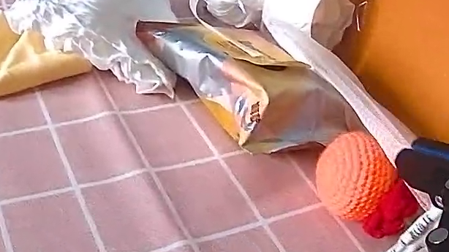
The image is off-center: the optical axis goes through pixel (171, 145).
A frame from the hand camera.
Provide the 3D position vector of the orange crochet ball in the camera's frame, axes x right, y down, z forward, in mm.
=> (86, 14, 241)
